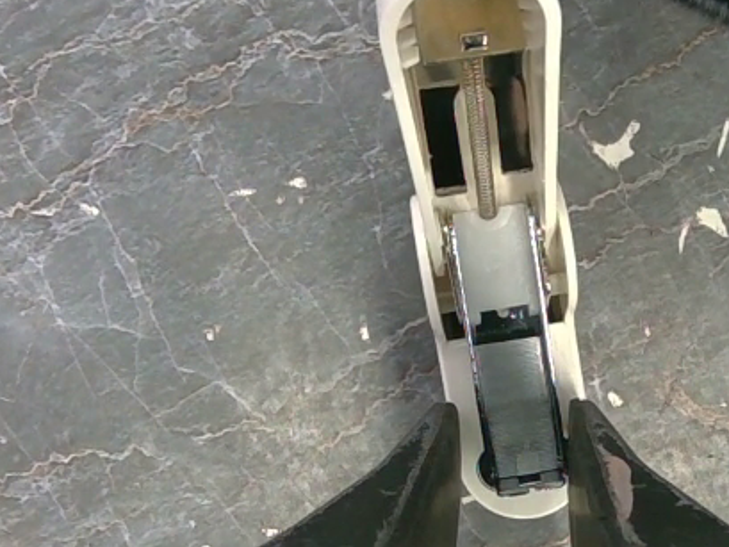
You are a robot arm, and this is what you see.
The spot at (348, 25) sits 15.9 centimeters from the camera.
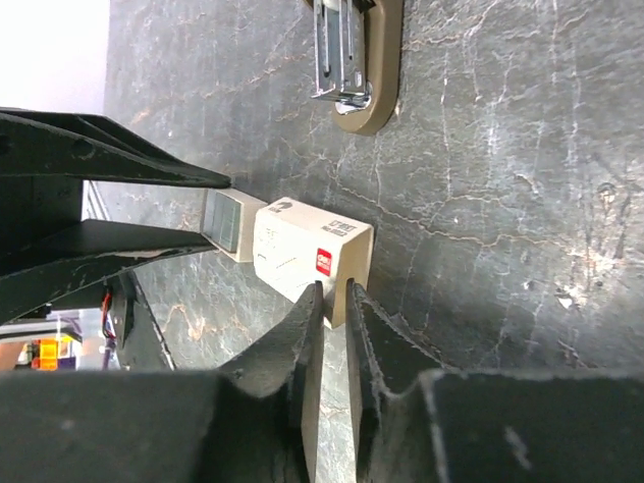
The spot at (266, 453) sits 5.7 centimeters from the camera.
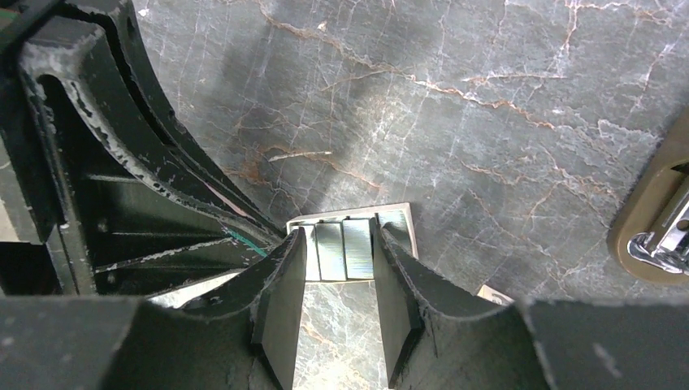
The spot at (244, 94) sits 17.4 centimeters from the camera.
